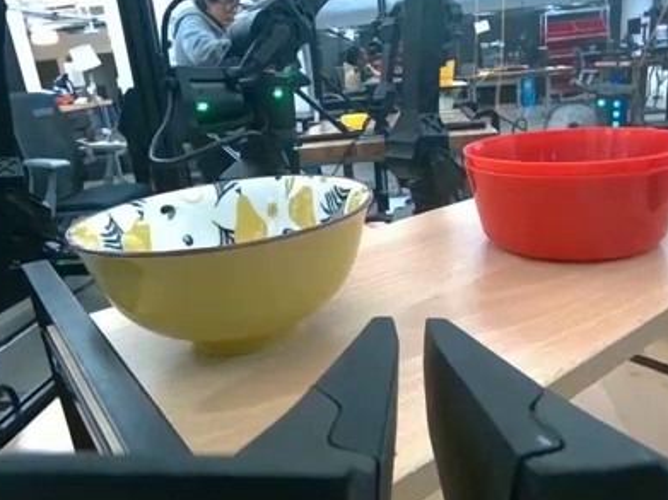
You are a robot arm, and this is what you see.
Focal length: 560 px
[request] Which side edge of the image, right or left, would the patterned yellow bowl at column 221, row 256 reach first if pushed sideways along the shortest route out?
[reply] left
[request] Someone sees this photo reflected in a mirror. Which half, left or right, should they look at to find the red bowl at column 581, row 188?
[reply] left
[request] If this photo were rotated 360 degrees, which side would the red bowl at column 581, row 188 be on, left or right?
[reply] right
